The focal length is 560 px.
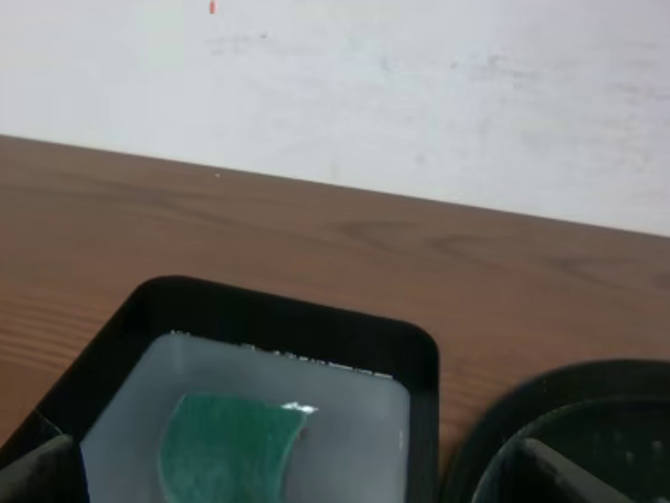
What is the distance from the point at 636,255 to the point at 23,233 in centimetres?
56.3

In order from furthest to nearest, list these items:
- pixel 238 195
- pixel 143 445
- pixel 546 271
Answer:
pixel 238 195, pixel 546 271, pixel 143 445

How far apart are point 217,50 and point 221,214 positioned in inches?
6.45

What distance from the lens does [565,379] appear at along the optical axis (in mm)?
362

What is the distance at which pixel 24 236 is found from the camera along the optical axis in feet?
1.49

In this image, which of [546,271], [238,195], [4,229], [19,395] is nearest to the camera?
[19,395]

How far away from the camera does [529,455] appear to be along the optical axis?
0.296 feet

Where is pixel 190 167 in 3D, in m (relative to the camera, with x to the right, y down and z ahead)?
(-0.161, -0.092, 0.614)

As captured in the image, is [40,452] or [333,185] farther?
[333,185]

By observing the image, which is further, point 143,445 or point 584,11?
point 584,11

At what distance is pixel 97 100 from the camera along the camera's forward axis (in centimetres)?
59.2

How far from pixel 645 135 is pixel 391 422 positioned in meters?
0.42

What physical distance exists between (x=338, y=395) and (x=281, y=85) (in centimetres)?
34.0

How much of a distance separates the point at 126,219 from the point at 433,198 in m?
0.32

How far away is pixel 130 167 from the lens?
595 mm

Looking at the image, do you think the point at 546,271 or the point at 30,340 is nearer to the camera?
the point at 30,340

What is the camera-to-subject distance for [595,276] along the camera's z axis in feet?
1.68

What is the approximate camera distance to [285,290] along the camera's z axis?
0.43 metres

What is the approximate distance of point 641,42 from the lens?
0.53m

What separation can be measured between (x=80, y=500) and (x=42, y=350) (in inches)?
11.19

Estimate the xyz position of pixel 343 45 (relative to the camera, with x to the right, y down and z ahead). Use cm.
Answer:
(0.7, -19.5, 53.8)

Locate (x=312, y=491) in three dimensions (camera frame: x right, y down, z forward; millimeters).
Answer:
(-12, 122, 279)

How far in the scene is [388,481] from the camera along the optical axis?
292 millimetres
